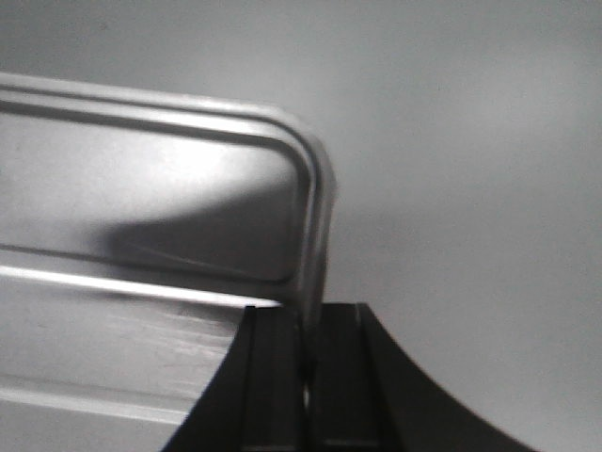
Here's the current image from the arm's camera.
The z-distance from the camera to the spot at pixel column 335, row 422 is 3.1 inches.
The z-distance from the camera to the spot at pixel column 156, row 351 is 5.7 inches.
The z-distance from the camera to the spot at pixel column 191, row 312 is 5.4 inches.
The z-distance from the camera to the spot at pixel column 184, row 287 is 5.3 inches.
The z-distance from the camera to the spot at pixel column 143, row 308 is 5.5 inches.
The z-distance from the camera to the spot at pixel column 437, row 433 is 2.6 inches.
